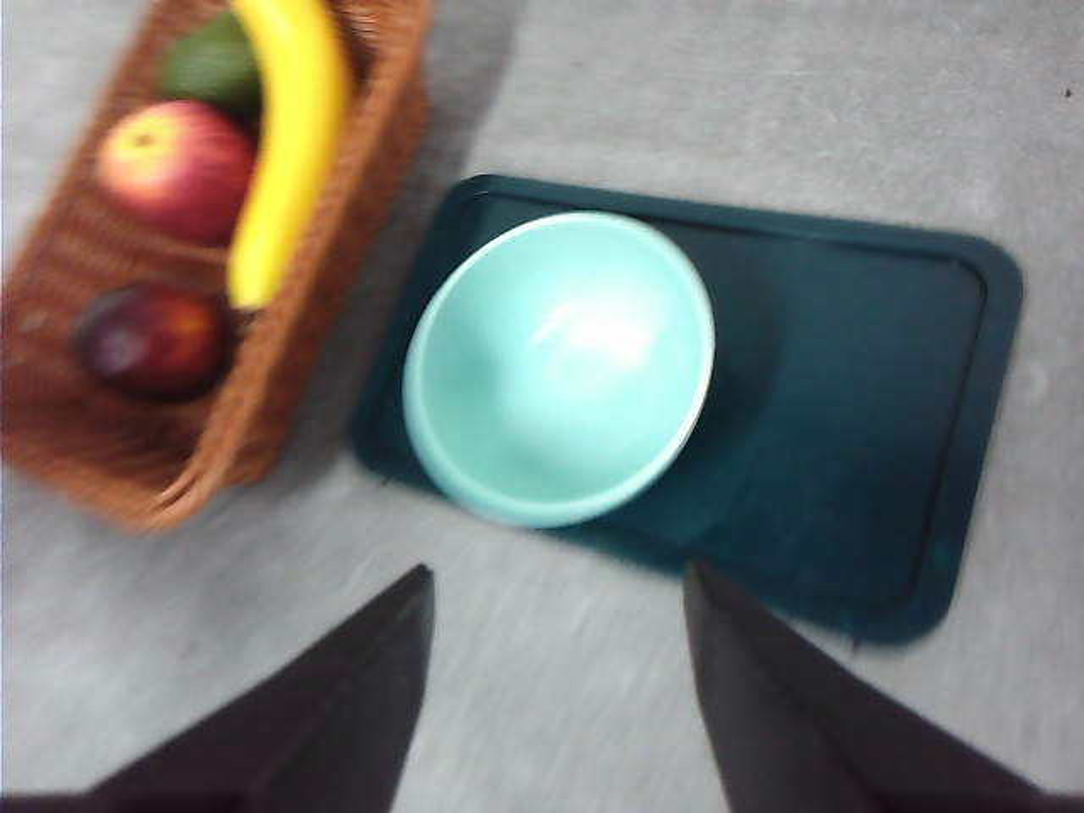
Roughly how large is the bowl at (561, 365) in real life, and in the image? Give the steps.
Physical size ~ 12.6 cm
Opposite edges: (486, 515), (633, 221)
Size in the image = sqrt((633 - 486)**2 + (515 - 221)**2) = 329 px
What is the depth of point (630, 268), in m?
0.312
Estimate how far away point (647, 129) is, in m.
0.375
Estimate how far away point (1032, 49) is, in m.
0.325
